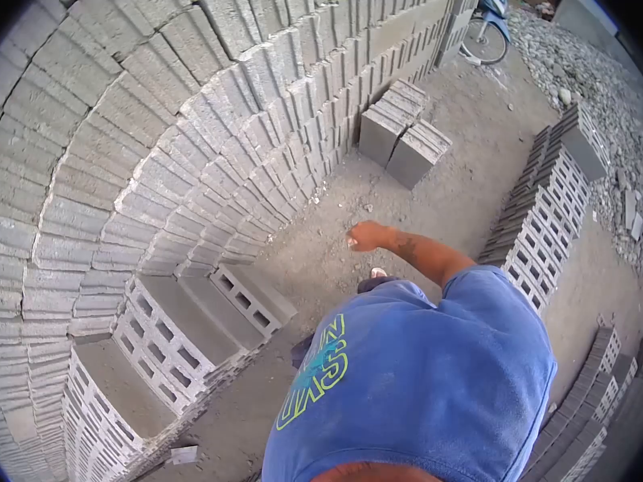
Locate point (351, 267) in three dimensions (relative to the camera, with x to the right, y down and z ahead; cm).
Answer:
(17.0, 14.6, 138.4)

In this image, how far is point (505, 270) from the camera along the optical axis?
0.878 metres

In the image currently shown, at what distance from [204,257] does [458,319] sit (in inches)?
39.00

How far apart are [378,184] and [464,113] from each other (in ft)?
2.990

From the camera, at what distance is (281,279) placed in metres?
1.411

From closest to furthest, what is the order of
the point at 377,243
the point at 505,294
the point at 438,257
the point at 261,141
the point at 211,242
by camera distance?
the point at 505,294 < the point at 438,257 < the point at 377,243 < the point at 261,141 < the point at 211,242

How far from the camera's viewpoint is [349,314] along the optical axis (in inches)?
14.18

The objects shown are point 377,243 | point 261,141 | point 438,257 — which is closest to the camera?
point 438,257

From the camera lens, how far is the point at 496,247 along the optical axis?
1.085 m

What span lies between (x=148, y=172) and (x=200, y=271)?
61.1 centimetres

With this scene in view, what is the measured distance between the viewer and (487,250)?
1179mm

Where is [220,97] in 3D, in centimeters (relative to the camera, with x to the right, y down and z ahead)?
(-25.2, -37.2, 51.6)

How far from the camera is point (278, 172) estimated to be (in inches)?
39.44

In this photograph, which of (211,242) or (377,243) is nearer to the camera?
(377,243)

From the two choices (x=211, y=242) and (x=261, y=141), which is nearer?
(x=261, y=141)

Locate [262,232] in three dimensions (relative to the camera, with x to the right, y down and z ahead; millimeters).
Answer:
(-326, -47, 1346)

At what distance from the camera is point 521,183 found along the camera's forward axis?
1223 millimetres

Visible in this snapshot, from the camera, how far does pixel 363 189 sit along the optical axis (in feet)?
4.696

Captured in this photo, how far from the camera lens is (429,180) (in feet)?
4.622

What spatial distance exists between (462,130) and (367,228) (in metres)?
1.379

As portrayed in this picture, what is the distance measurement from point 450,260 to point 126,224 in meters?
0.788

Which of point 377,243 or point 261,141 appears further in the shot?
point 261,141

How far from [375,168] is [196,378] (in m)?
1.395
